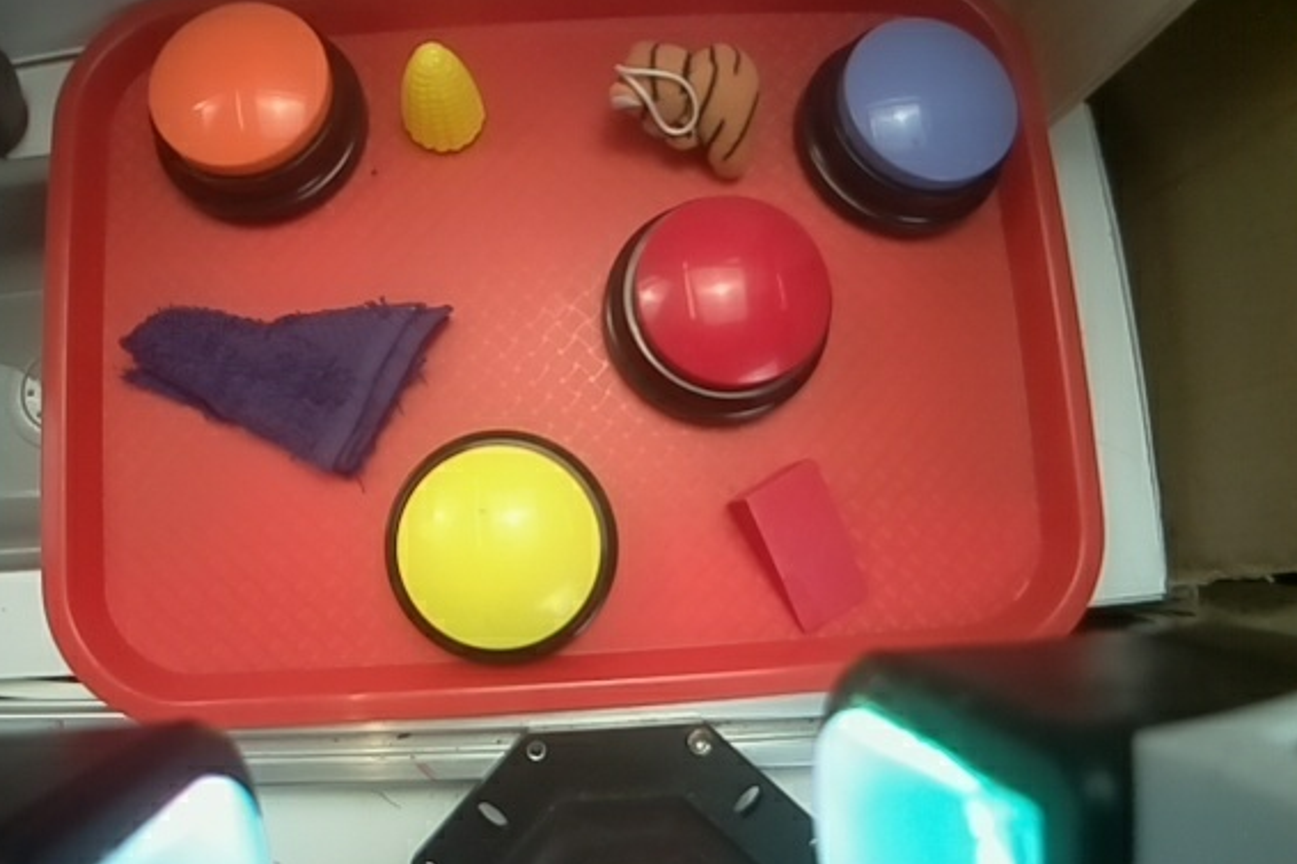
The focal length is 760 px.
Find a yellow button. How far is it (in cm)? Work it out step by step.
Pixel: (500, 544)
Edge pixels: (501, 434), (501, 658)
Size in pixels = 658 - 434 = 224 px
Real size ≈ 8.3 cm
Distance from the camera = focal length × real size / size in pixels = 760 × 8.3 / 224 = 28.2 cm
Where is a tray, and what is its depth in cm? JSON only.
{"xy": [959, 562], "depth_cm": 31.8}
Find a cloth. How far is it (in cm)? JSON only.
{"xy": [287, 374], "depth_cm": 31.4}
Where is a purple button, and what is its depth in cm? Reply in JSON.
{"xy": [920, 108], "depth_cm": 30.0}
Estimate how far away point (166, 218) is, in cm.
32.3
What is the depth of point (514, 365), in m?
0.321
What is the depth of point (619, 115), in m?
0.332
